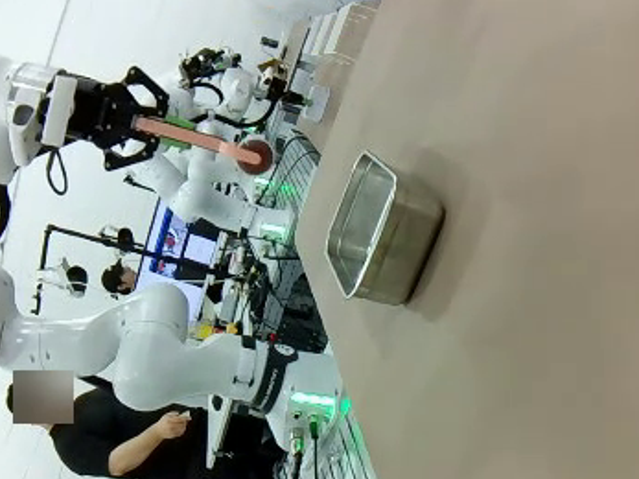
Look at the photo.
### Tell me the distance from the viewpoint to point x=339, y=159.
About 43.0 in

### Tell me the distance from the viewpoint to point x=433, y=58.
About 31.2 in

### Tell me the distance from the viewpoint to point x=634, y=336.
About 12.5 in

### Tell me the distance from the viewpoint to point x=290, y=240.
About 86.3 in

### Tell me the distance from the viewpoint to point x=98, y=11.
About 176.7 in

